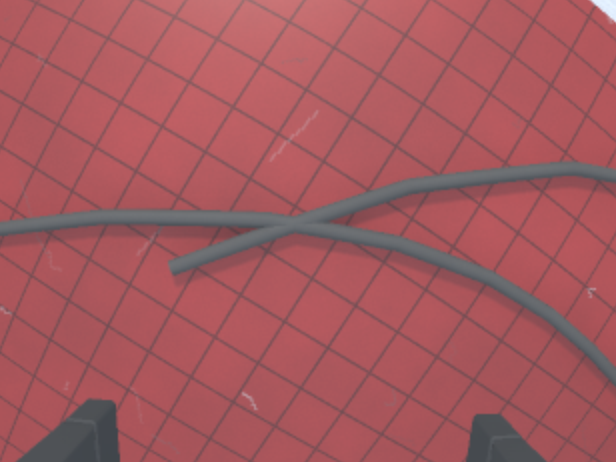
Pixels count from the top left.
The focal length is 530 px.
Which direction and how far sideways to align the fingertips with the surface at (469, 131)?
A. left by 0.050 m
B. right by 0.050 m
B
Which direction and how far sideways to align the fingertips with the surface at (67, 303)?
A. left by 0.070 m
B. right by 0.070 m
A
If the hand keeps moving straight where it points, how far until the fingertips are level with the surface at (469, 131)?
A. 0.091 m
B. 0.029 m
C. 0.051 m
D. 0.016 m
B
Camera distance of the surface at (67, 303)?
A. 0.093 m
B. 0.057 m
C. 0.253 m
D. 0.154 m
D
